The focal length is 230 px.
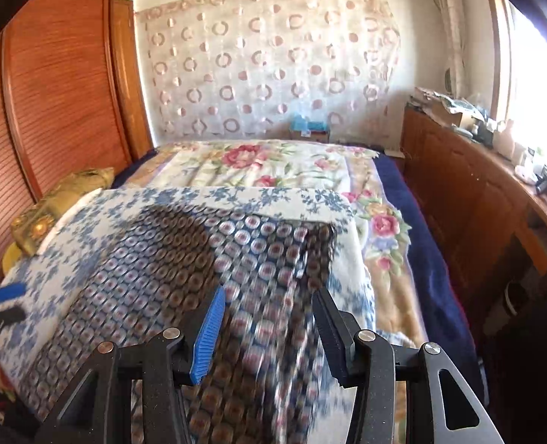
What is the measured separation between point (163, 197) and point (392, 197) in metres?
0.847

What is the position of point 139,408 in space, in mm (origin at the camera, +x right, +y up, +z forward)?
(-114, -157, 121)

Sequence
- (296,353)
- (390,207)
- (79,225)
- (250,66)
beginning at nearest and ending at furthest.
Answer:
(296,353), (79,225), (390,207), (250,66)

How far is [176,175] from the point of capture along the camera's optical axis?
108.0 centimetres

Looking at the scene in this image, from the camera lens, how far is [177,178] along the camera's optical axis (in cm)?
105.4

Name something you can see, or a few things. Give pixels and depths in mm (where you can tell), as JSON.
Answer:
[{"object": "wooden wardrobe", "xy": [50, 113]}, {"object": "floral blanket", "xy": [267, 162], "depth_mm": 1126}]

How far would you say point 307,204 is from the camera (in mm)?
358

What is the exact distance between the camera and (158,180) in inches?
39.71

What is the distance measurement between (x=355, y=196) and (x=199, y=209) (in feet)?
2.331

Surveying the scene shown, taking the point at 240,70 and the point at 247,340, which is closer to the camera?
the point at 247,340

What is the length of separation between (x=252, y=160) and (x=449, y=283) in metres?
1.022

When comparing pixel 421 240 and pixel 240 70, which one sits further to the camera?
pixel 240 70

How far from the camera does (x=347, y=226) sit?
12.33 inches

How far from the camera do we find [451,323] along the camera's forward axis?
39.7 centimetres

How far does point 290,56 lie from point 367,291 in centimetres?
194.9

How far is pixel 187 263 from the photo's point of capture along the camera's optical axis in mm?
250

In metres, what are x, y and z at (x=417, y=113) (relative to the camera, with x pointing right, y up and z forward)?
(1.150, 0.876, 1.420)

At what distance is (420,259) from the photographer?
58.8cm
